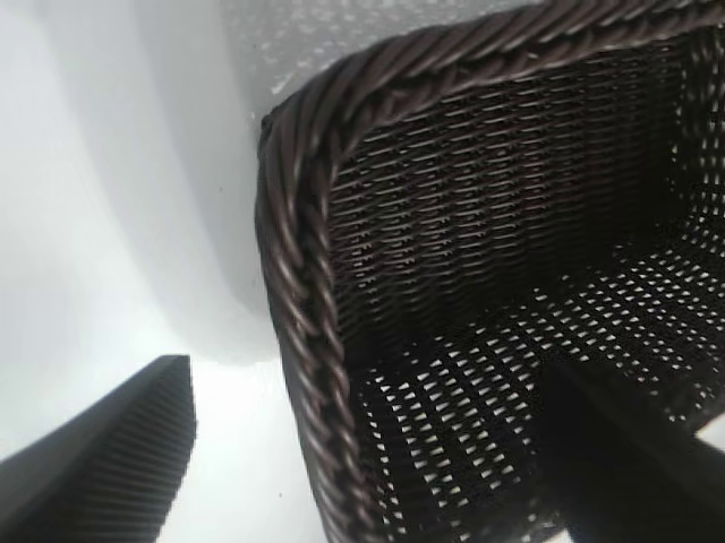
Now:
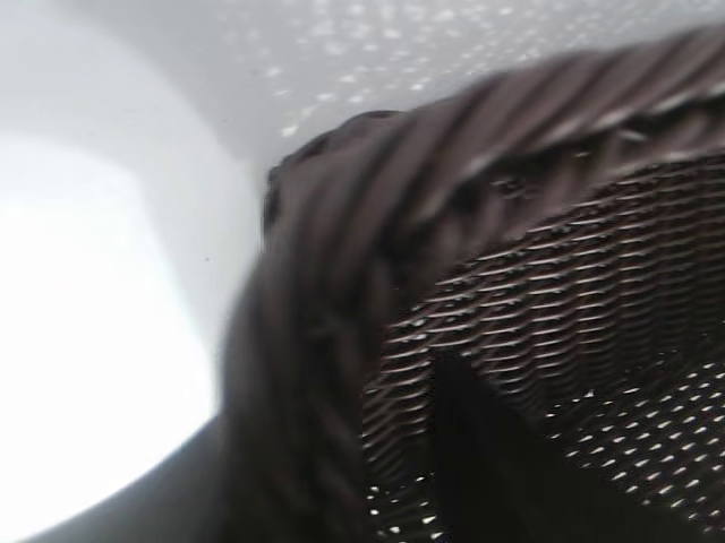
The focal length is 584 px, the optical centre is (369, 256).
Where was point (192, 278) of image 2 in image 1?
[208, 200]
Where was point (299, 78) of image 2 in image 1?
[283, 50]
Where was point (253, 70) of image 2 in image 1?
[250, 45]
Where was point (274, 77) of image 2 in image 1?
[266, 50]
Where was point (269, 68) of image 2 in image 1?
[262, 43]
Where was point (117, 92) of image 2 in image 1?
[156, 61]
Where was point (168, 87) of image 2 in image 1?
[191, 57]
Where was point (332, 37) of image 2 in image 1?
[305, 20]
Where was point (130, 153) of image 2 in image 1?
[165, 105]
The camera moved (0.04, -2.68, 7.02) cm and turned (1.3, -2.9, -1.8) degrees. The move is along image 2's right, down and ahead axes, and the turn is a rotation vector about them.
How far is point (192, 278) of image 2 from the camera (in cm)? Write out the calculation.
Same point in image 1: (208, 200)
Lens distortion: small
With the camera's turn undone = (208, 200) rotated by (-1.3, 2.9, 1.8) degrees = (241, 209)
Parallax in y = 209 - 278 = -69 px
Pixels from centre = 209 - 256 = -47 px
Depth = (focal length · move down - pixels from centre · move ahead) / parallax = (584 · (-2.68) - (-47) · 7.02) / (-69) = (-1565.12 - (-329.94)) / (-69) = -1235.18 / (-69) = 17.9 cm
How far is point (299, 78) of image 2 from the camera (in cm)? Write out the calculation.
Same point in image 1: (283, 50)
Lens distortion: small
With the camera's turn undone = (283, 50) rotated by (-1.3, 2.9, 1.8) degrees = (320, 64)
Parallax in x = 320 - 299 = 21 px
Pixels from centre = 320 - 369 = -49 px
Depth = (focal length · move right - pixels from centre · move ahead) / parallax = (584 · 0.04 - (-49) · 7.02) / 21 = (23.36 - (-343.98)) / 21 = 367.34 / 21 = 17.5 cm
